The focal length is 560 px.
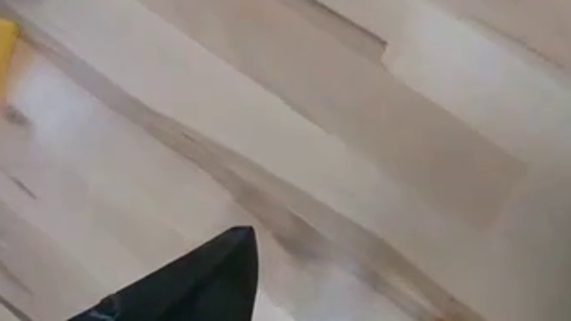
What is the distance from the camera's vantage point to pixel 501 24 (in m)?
0.275

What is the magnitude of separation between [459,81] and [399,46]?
0.037 m

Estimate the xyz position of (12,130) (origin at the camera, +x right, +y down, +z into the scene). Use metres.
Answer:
(-0.149, -0.017, 0.342)

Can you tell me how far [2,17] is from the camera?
352 millimetres

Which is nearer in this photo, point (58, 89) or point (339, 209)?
point (339, 209)

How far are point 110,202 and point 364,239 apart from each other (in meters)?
0.140

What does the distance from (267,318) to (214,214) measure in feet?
0.200

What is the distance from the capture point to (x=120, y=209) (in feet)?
1.046

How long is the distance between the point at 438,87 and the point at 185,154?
0.139m

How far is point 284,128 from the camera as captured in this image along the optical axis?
30.0cm

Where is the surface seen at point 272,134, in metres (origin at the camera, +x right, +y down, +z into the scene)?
(-0.006, -0.014, 0.301)

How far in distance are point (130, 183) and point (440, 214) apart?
0.166 metres

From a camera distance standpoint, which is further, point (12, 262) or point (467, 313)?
point (12, 262)

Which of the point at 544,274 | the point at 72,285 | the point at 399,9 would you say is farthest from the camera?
the point at 72,285

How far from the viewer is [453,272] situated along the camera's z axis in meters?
0.268

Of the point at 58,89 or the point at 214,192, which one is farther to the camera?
the point at 58,89

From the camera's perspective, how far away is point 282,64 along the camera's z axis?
0.304m

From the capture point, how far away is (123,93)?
0.327 meters

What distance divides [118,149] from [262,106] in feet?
0.271

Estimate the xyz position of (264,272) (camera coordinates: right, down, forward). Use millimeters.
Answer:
(-10, 58, 294)

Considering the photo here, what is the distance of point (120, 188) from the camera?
32.0 centimetres

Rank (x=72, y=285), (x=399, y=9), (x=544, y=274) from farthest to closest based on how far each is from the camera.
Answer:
(x=72, y=285), (x=399, y=9), (x=544, y=274)

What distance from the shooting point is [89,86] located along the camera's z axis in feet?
1.091
